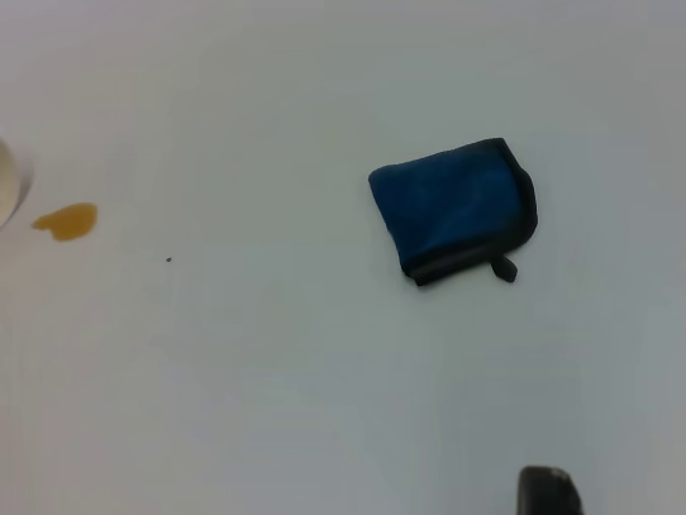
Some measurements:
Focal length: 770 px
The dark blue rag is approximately 110 mm in width.
